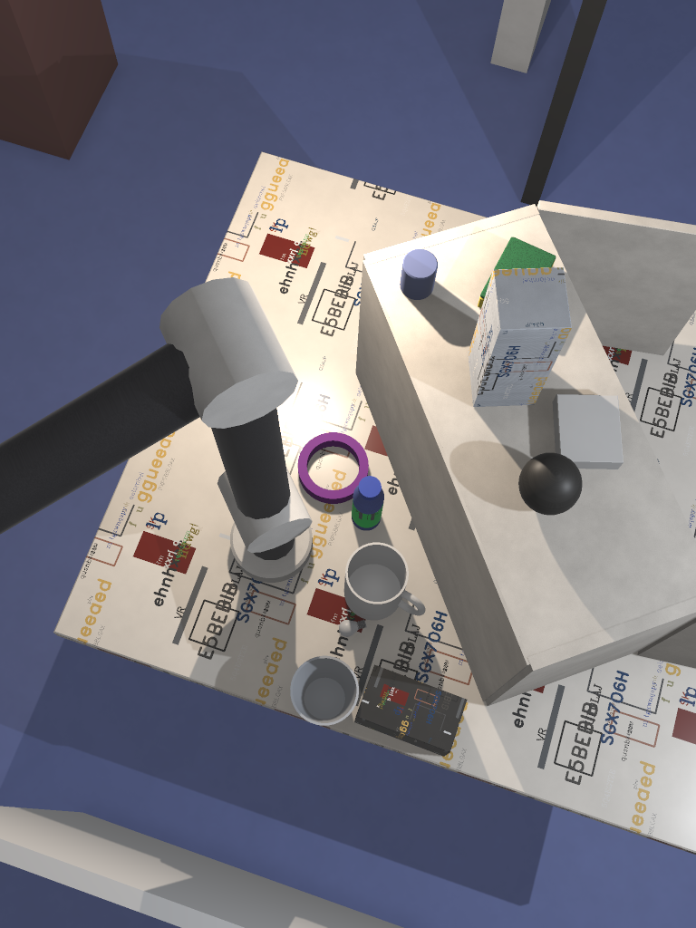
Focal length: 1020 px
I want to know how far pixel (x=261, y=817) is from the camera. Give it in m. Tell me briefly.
The camera is 1.93 m from pixel (x=261, y=817).
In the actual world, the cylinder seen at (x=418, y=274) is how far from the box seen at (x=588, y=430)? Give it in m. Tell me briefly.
Roughly 0.26 m in a straight line.
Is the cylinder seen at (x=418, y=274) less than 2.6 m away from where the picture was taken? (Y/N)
Y
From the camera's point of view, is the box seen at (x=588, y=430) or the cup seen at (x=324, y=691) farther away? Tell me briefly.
The cup is deeper.
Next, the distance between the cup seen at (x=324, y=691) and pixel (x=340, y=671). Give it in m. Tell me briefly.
They're about 0.05 m apart.
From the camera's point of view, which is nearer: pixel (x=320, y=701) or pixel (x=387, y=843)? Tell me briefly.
Pixel (x=320, y=701), I think.
